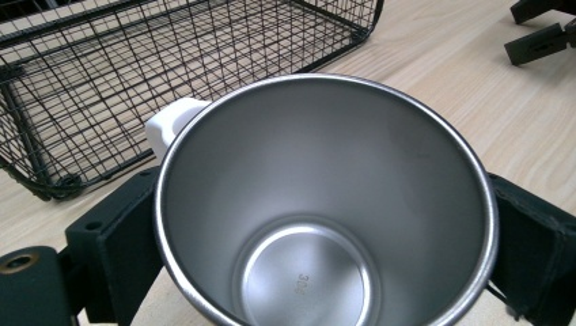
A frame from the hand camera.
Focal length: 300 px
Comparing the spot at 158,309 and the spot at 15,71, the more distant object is the spot at 15,71.
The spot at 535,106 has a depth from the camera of 25 cm.
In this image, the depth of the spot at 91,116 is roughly 24 cm.
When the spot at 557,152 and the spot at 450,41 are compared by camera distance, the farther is the spot at 450,41.
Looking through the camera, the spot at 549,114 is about 24 cm away.
